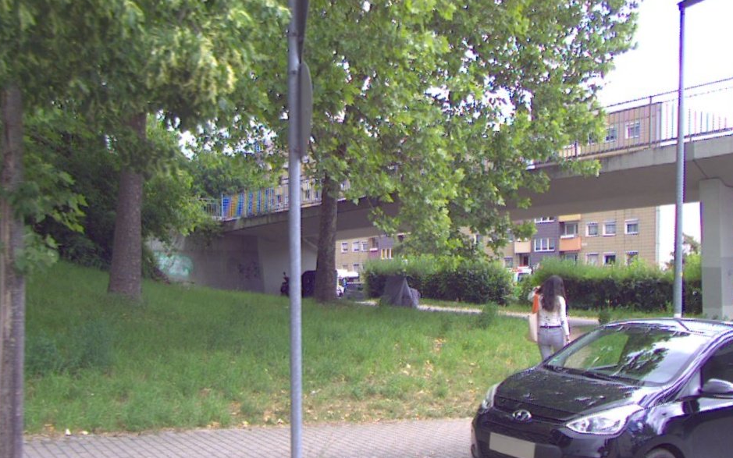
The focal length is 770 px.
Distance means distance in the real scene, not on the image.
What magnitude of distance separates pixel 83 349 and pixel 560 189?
51.4 ft

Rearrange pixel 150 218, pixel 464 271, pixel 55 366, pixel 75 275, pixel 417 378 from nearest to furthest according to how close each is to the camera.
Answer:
1. pixel 55 366
2. pixel 417 378
3. pixel 75 275
4. pixel 150 218
5. pixel 464 271

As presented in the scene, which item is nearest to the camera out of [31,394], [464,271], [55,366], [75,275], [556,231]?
[31,394]

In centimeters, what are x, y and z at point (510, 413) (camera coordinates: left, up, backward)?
(-113, -141, -613)

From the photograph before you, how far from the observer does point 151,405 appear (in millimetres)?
7718

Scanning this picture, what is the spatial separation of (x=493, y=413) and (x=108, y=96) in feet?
12.8

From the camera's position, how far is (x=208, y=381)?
899 cm

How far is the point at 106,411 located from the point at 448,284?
26.5m

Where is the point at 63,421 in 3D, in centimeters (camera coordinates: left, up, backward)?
(294, -178, -706)

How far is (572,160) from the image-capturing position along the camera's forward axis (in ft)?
57.6

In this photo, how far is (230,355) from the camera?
34.3 ft

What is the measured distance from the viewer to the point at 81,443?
20.6 feet

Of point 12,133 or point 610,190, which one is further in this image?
point 610,190

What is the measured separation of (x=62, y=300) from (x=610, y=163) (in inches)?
534

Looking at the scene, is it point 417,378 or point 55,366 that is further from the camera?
point 417,378

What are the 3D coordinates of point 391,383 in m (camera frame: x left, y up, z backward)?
(-0.33, -1.98, -10.17)

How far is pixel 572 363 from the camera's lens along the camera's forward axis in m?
6.68

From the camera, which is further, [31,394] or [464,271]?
[464,271]

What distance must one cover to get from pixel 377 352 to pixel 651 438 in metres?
5.97

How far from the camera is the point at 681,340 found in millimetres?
8311

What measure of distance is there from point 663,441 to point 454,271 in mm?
26552

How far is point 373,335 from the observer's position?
12.0m

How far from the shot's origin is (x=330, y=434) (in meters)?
7.38
